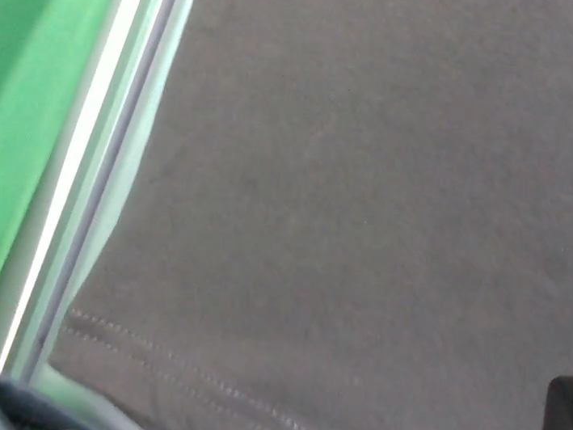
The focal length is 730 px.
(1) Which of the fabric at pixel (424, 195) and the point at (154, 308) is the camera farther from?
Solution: The point at (154, 308).
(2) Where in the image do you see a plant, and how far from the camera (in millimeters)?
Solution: I can't see the plant here.
